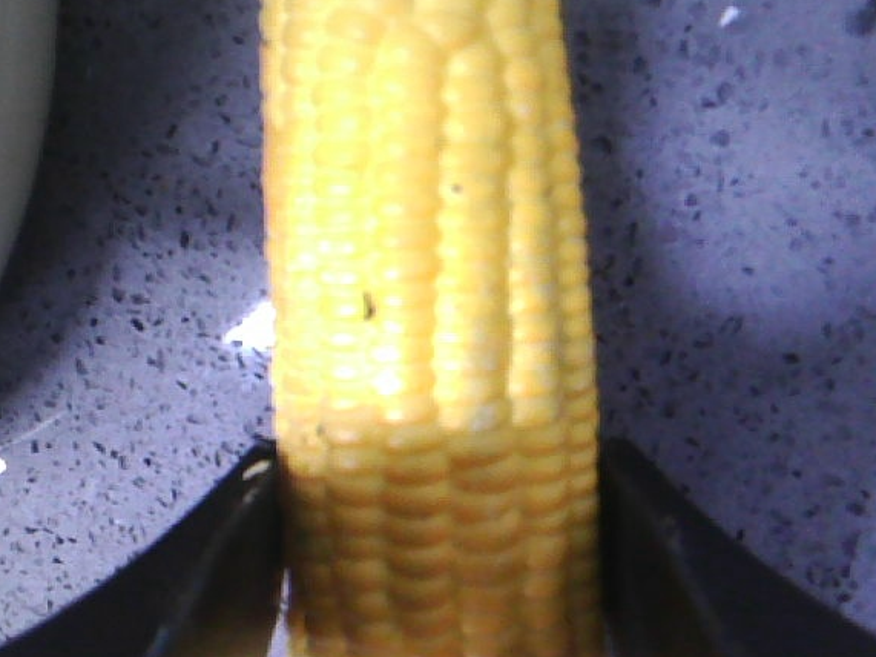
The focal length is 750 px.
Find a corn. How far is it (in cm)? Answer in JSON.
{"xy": [430, 246], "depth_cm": 8.8}
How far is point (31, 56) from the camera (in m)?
0.126
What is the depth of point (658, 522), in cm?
8.8
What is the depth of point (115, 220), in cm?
14.1
